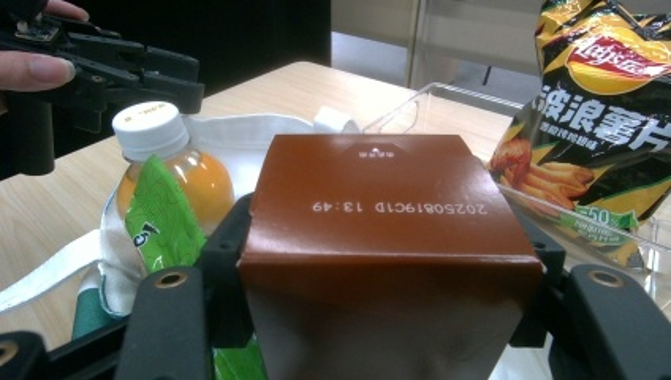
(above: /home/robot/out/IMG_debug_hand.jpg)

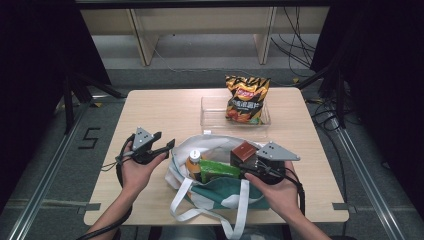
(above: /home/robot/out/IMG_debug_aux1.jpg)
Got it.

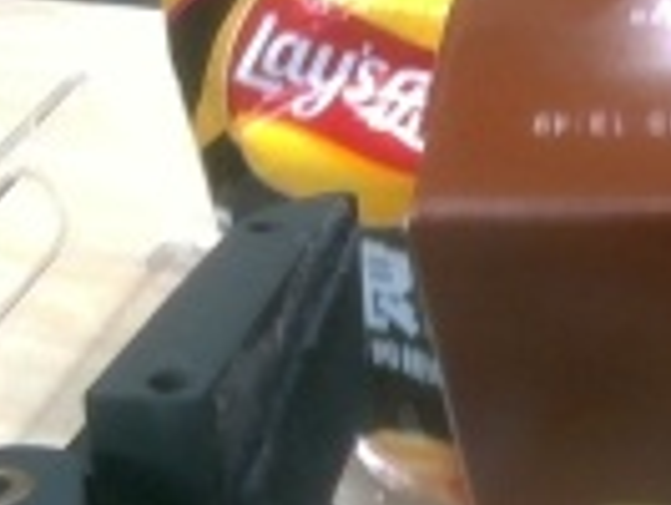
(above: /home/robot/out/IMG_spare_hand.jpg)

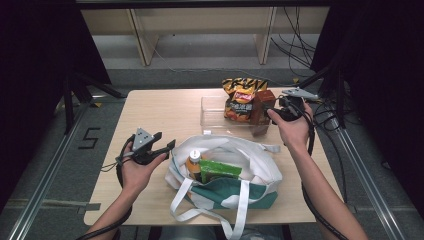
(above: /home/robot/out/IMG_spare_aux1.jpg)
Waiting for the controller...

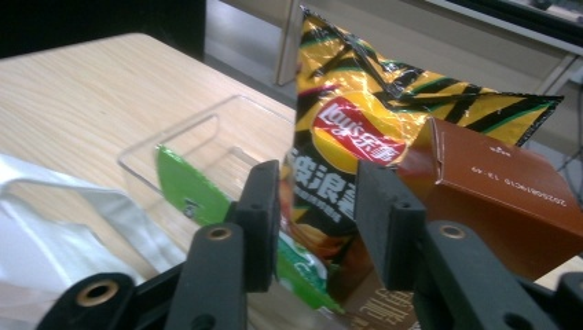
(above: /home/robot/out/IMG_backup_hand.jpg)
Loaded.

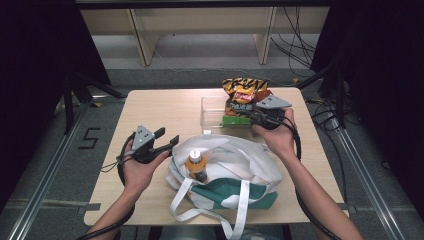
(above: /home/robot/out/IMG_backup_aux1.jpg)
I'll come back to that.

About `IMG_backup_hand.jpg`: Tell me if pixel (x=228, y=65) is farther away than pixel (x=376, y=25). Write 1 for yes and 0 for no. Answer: 1
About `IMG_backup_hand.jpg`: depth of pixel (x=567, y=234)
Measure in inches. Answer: 3.8 in
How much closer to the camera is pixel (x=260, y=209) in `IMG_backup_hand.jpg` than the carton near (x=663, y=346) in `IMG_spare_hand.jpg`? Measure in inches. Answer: 1.6 in
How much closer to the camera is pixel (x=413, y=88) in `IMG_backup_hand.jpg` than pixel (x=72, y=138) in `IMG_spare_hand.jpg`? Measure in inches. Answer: 11.0 in
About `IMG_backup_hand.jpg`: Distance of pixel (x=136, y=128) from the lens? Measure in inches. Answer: 14.7 in
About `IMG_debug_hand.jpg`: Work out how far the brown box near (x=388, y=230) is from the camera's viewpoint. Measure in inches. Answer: 2.8 in
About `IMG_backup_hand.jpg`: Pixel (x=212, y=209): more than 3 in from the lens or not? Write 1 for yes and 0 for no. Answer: 1
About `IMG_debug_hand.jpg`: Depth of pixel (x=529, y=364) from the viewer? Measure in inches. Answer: 9.0 in
